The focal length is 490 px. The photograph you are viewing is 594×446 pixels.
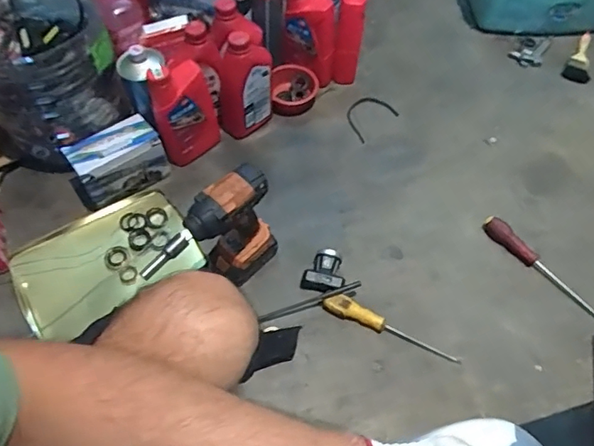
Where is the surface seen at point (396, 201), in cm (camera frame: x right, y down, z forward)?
(20.4, -4.4, 101.1)

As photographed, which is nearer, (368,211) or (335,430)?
(335,430)

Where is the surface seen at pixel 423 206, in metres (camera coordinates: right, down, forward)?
(0.257, -0.034, 1.000)

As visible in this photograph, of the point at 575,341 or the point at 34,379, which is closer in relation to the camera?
the point at 34,379

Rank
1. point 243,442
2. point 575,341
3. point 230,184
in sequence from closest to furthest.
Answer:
point 243,442, point 230,184, point 575,341

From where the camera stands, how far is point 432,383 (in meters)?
0.83

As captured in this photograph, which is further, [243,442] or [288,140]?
[288,140]

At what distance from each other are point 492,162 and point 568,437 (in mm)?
535

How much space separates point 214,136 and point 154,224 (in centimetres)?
22.5

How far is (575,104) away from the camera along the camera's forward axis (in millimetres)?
1208

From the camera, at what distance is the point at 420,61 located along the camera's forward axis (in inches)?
50.48

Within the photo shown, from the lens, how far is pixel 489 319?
883mm

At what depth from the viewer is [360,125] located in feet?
3.69

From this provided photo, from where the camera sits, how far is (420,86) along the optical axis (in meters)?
1.26

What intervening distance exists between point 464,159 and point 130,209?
0.69 m

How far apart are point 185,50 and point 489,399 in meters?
0.84

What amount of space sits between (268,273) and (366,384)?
0.27 m

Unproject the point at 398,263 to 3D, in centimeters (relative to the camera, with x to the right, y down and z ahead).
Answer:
(19.5, 7.9, 95.1)

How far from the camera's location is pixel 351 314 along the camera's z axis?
87.1 centimetres

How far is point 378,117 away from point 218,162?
1.238ft

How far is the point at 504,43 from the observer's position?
128.7cm

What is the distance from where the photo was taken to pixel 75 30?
102.0 centimetres

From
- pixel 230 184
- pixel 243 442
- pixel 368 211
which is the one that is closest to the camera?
pixel 243 442
